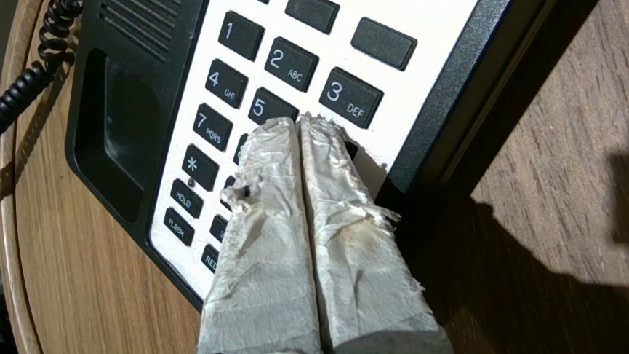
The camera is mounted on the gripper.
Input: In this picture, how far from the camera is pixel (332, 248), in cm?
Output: 8.4cm
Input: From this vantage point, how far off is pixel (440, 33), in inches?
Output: 4.0in
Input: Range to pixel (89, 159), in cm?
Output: 20.4cm
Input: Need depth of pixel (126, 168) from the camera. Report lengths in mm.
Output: 201mm
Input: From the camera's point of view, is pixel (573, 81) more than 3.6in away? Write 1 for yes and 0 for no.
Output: 1
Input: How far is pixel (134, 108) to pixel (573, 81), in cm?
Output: 14.8cm
